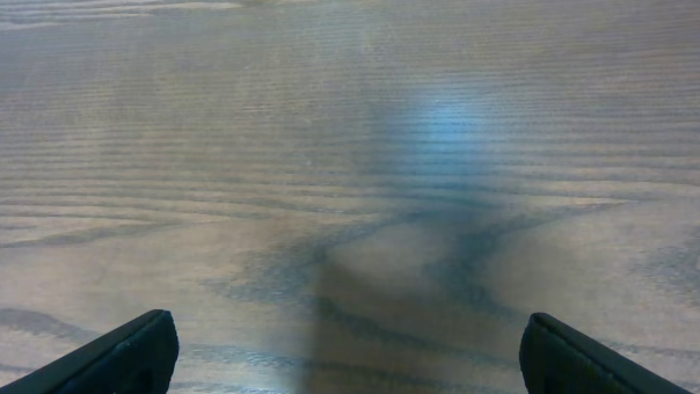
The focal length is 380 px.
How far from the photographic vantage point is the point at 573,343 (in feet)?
0.25

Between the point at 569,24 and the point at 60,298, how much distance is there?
35.9 cm

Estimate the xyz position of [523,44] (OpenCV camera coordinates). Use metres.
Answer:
(0.115, -0.101, 0.250)

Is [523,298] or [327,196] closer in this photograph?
[523,298]

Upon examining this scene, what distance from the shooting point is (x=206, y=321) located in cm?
19.5

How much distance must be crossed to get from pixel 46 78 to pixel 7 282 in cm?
15.7

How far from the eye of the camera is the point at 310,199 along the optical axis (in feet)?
0.71

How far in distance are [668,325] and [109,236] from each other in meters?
0.30

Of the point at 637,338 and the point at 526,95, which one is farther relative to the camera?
the point at 526,95

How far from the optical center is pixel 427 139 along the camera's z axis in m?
0.23

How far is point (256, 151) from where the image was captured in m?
0.23

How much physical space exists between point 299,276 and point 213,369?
0.06 meters

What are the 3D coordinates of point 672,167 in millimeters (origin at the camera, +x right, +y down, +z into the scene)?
(176, -16, 206)

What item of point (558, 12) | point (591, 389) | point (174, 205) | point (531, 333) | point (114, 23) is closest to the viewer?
point (591, 389)

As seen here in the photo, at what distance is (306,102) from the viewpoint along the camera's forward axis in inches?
9.71

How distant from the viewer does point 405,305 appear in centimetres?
18.9

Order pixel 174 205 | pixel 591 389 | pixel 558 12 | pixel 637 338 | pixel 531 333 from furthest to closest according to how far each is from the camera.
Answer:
pixel 558 12
pixel 174 205
pixel 637 338
pixel 531 333
pixel 591 389

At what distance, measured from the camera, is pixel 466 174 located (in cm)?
21.5

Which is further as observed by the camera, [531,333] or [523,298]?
[523,298]

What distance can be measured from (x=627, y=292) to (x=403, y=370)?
0.377ft

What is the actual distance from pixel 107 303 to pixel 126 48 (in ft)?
0.64

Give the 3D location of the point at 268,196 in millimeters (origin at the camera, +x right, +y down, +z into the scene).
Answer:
(-48, 0, 221)

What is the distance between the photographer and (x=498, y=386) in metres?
0.17
